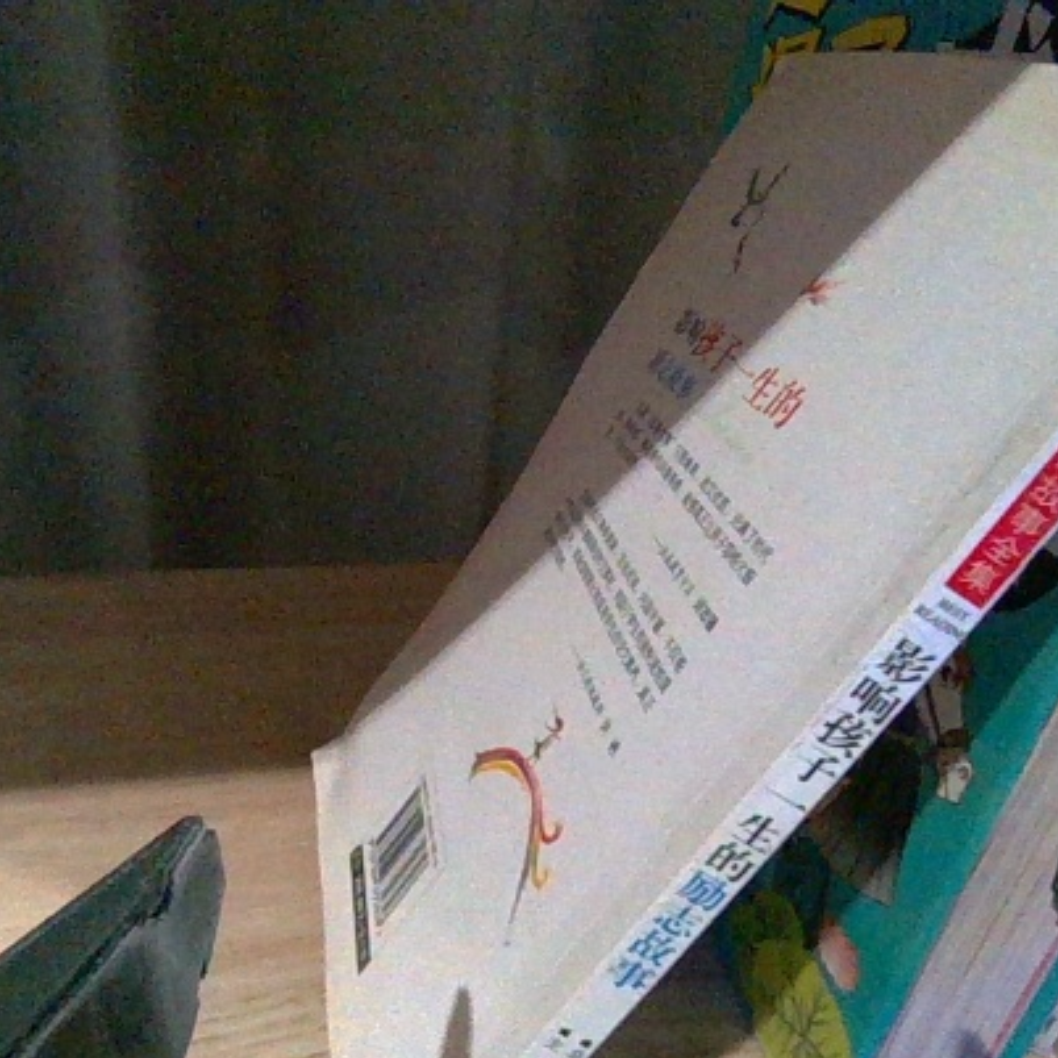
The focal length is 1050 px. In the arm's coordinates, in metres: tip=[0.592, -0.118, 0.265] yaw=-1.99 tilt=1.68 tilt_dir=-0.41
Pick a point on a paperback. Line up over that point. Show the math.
Paperback: pixel (754, 661)
Going straight down, the gripper lands: below the picture
Offset right in the picture: about 0.021 m
Offset up in the picture: about 0.049 m
Picture right, in the arm's axes = (cos(yaw), sin(yaw)) = (cos(-1.99), sin(-1.99)) = (-0.407, -0.913)
Picture up, in the arm's axes = (-sin(yaw), cos(yaw)) = (0.913, -0.407)
Move = offset right * picture right + offset up * picture up = 0.021 * (-0.407, -0.913) + 0.049 * (0.913, -0.407) = (0.036, -0.039) m
Goal = tip + move = (0.592, -0.118) + (0.036, -0.039) = (0.628, -0.157) m
Length of the move = sqrt(0.036^2 + (-0.039)^2) = 0.053 m
Lined up to begin with (within 0.02 m)? 0.053 >= 0.02, so no
